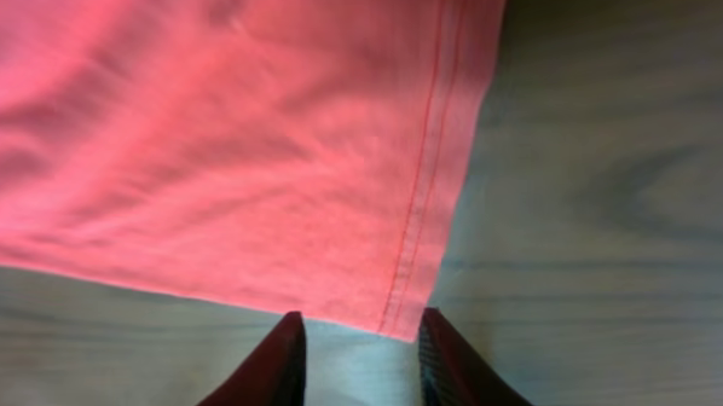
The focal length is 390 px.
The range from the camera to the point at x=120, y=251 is 19.2 centimeters.
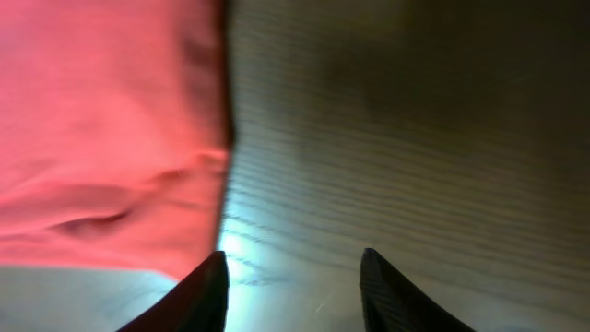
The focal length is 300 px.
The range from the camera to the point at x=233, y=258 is 16.9 centimeters.
